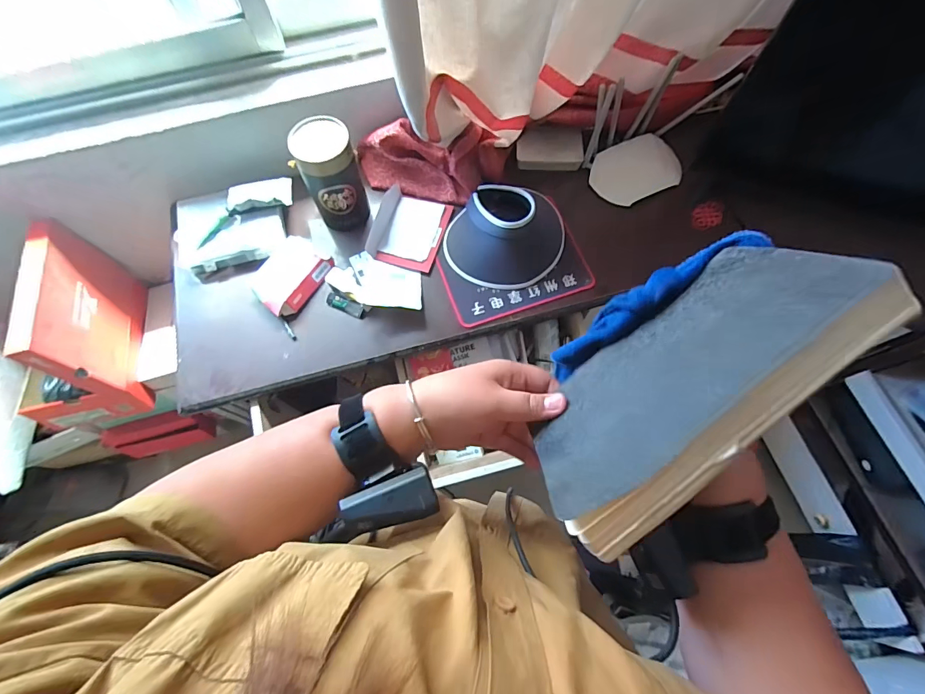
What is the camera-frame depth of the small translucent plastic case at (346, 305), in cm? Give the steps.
Opposite edges: (326, 296), (366, 314)
True size across the view ≈ 8.8 cm
Size in pixels = √((366 − 326)² + (314 − 296)²) = 44 px
Focal length ≈ 420 px
Distance = focal length × true size / size in pixels = 420 × 8.8 / 44 = 84.0 cm
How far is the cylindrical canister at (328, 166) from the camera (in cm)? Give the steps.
Opposite edges: (308, 117), (356, 229)
True size across the view ≈ 24.3 cm
Size in pixels = √((356 − 308)² + (229 − 117)²) = 122 px
Distance = focal length × true size / size in pixels = 420 × 24.3 / 122 = 83.7 cm
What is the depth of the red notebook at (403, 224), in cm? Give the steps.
Opposite edges: (419, 198), (394, 265)
True size across the view ≈ 15.2 cm
Size in pixels = √((419 − 394)² + (265 − 198)²) = 72 px
Distance = focal length × true size / size in pixels = 420 × 15.2 / 72 = 88.7 cm
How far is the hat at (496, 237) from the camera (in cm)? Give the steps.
Opposite edges: (444, 237), (566, 237)
True size across the view ≈ 24.8 cm
Size in pixels = 566 − 444 = 122 px
Distance = focal length × true size / size in pixels = 420 × 24.8 / 122 = 85.4 cm
